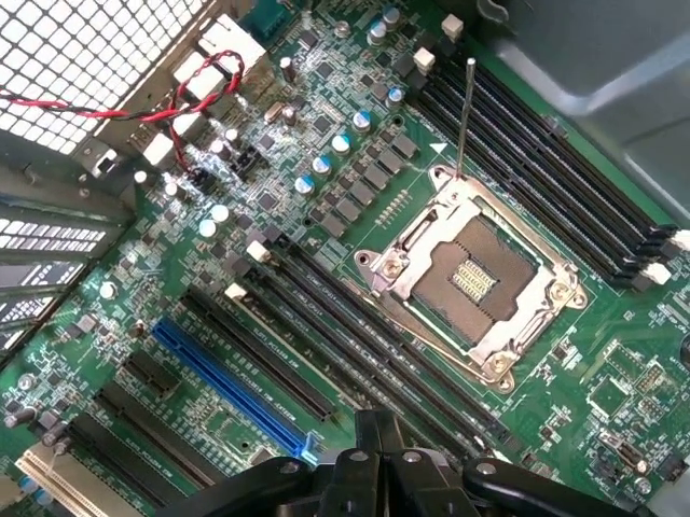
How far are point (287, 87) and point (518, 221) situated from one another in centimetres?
13.1

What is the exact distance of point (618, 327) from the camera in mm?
213

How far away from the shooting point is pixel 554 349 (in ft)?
0.693

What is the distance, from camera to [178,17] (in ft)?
0.528

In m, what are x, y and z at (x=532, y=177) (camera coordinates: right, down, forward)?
(0.091, -0.042, 0.205)

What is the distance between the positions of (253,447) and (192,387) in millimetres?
42

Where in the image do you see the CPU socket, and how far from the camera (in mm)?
(475,275), 210 mm

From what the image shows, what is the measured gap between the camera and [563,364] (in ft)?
0.695

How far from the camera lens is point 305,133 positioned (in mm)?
208

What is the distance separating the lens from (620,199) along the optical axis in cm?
20.8

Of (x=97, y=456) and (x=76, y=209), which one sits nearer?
(x=76, y=209)

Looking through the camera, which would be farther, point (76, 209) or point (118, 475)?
point (118, 475)

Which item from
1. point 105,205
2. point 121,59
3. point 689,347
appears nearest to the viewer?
point 121,59

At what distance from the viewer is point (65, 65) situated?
134 mm

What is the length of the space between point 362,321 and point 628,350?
0.136m

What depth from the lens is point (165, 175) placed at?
0.205 m

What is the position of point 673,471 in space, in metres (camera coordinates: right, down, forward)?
(0.166, 0.105, 0.211)

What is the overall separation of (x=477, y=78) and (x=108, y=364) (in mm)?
228
